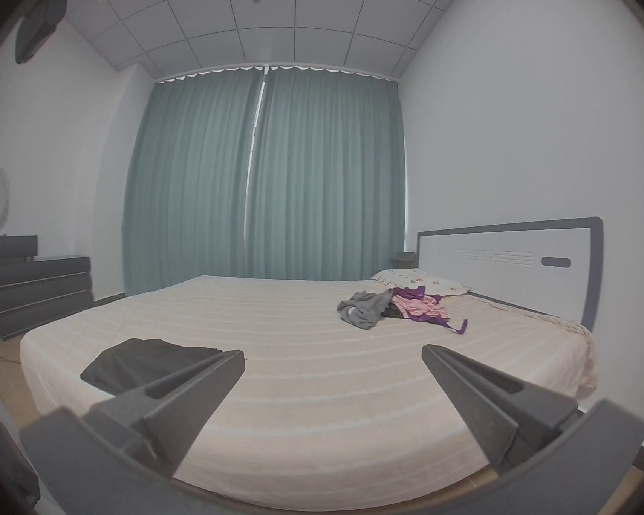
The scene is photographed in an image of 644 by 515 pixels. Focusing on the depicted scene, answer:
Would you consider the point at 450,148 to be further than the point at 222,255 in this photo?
No

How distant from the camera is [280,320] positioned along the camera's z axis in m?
0.74

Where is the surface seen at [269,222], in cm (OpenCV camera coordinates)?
(-52.3, -34.0, 188.3)

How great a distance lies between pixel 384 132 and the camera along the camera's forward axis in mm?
1938

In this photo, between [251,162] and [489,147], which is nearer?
[489,147]

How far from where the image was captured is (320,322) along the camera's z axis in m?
0.73

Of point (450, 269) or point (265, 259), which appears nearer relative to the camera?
point (450, 269)

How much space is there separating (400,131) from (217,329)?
255.0cm

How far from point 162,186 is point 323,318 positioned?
227.4 cm

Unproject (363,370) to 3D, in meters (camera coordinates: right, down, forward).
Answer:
(0.100, 0.275, 0.430)

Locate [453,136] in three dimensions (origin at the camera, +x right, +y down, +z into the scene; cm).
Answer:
(101.9, -94.0, 118.0)

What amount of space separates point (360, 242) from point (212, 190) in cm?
162.8

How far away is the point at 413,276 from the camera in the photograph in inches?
50.17

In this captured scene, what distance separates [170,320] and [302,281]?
1069mm

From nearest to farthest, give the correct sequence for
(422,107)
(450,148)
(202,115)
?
(450,148)
(422,107)
(202,115)

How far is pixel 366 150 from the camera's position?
193.4cm

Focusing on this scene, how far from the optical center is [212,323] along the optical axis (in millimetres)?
639

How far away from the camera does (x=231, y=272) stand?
185.4 cm

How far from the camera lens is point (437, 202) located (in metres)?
1.47

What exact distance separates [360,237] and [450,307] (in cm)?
125.2

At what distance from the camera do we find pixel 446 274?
1.31 metres

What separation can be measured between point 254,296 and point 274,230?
968 millimetres

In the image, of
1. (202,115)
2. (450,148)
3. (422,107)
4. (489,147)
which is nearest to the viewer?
(489,147)
